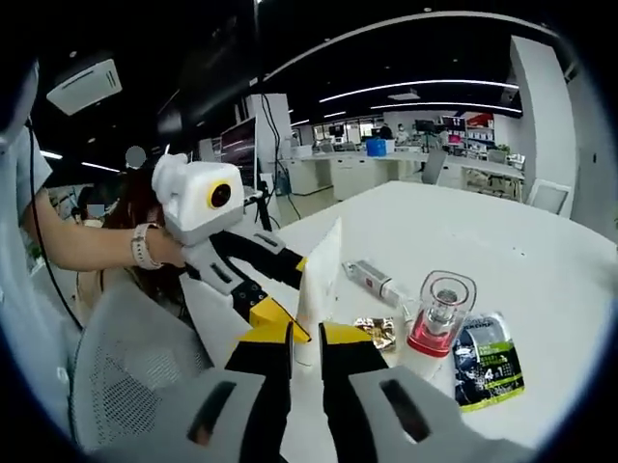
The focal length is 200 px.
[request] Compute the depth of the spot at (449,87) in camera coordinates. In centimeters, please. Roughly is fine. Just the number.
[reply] 320
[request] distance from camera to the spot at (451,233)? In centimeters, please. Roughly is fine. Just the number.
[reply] 46
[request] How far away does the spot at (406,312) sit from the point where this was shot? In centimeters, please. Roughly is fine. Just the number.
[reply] 25
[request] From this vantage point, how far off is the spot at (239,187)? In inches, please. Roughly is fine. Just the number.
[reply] 7
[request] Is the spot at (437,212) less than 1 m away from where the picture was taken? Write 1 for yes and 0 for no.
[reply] 1
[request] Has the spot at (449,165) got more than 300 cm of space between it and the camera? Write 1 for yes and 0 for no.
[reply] 0
